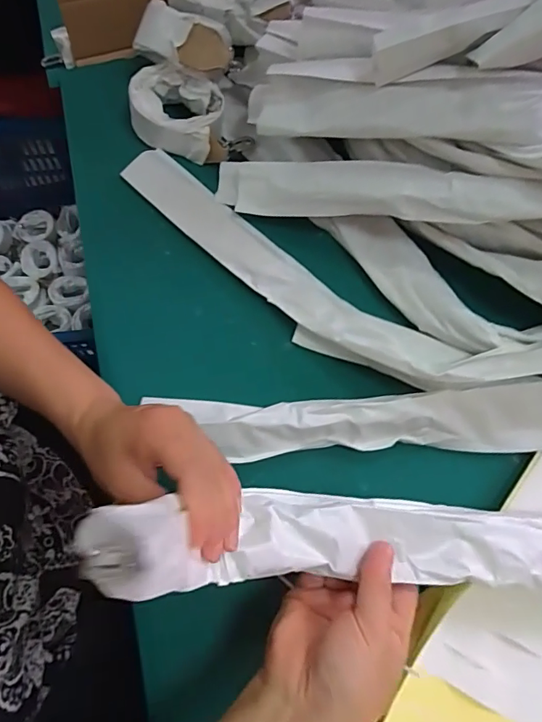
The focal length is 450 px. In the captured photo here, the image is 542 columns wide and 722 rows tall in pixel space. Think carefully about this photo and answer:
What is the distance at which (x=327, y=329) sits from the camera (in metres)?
0.408

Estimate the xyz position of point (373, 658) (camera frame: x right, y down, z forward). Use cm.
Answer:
(5.2, 16.0, 29.4)

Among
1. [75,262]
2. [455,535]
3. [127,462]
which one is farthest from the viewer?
[75,262]

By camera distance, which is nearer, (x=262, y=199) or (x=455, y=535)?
(x=455, y=535)

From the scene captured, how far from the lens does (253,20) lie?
0.406m

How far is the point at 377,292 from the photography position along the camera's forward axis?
45.3cm

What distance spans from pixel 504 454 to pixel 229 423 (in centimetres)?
23.4

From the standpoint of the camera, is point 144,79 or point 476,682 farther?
point 144,79

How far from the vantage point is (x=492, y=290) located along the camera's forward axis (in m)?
0.461

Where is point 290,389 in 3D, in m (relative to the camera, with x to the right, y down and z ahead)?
(0.014, 0.021, 0.437)

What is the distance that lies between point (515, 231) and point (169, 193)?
32.6cm

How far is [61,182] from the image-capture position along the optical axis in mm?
1034

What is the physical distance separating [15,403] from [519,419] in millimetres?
482

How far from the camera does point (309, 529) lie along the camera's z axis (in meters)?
0.320

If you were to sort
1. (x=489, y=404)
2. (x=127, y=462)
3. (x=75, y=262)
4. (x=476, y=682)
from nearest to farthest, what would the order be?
(x=127, y=462), (x=476, y=682), (x=489, y=404), (x=75, y=262)

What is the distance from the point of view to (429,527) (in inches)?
13.53

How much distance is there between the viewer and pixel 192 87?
443mm

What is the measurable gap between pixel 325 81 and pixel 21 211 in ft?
3.224

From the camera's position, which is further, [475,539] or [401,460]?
[401,460]

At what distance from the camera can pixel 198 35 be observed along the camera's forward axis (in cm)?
39.5

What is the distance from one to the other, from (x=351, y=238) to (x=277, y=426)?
20.3 cm

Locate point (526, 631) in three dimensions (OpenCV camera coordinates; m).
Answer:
(0.180, 0.189, 0.400)

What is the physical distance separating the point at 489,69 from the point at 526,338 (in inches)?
8.84
